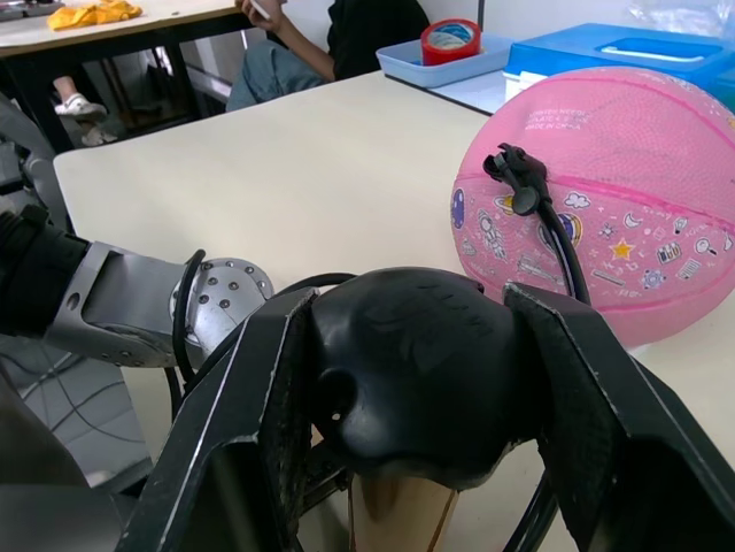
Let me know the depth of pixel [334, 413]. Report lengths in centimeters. The camera is 7.6 centimeters from pixel [334, 413].
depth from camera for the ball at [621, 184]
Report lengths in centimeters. Approximately 21.3 centimeters.
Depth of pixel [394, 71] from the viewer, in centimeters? Estimated at 80.7 centimeters.
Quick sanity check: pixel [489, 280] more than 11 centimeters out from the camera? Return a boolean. True
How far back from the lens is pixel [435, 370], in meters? Maybe 0.071 meters.
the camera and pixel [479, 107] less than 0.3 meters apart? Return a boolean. False
